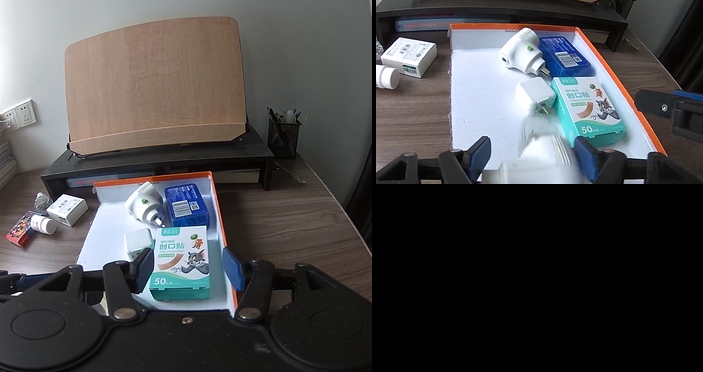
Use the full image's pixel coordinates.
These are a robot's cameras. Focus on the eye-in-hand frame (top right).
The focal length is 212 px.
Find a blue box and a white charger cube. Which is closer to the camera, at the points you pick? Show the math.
Blue box: pixel (564, 56), depth ≈ 32.2 cm
White charger cube: pixel (535, 97), depth ≈ 25.7 cm
Comparison: 25.7 < 32.2
Answer: white charger cube
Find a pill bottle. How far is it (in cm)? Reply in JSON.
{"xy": [380, 76], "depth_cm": 23.2}
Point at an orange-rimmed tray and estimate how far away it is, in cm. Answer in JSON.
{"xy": [616, 82], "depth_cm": 28.5}
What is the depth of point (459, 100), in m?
0.265
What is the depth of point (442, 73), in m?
0.298
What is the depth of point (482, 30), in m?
0.327
